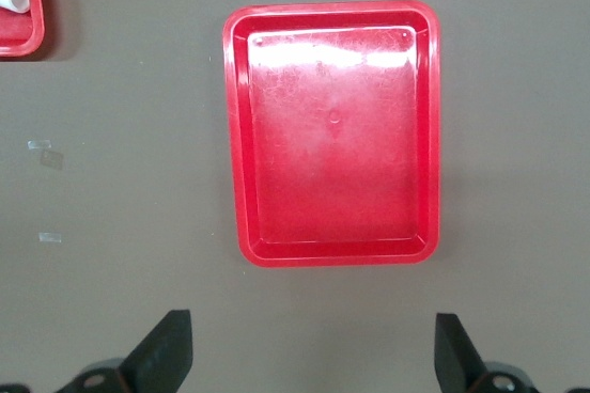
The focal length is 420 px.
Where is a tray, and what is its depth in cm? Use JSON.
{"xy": [334, 83], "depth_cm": 53.8}
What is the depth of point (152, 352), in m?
0.120
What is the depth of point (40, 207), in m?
0.572
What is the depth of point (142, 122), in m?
0.552
